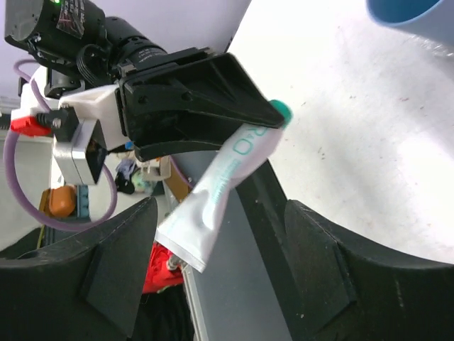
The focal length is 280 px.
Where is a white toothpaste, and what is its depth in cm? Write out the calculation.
Location: (188, 232)
Opposite edges: (177, 255), (253, 126)
Size in the image = √((253 - 177)² + (255 - 126)²) = 150 px
Actual size ≈ 12.1 cm
Distance = focal length × actual size / size in the image = 280 × 12.1 / 150 = 22.6 cm
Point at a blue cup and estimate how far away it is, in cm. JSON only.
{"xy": [424, 18], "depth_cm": 23.7}
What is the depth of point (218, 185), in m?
0.219
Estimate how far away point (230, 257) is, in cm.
72.8
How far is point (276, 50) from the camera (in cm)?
60.0
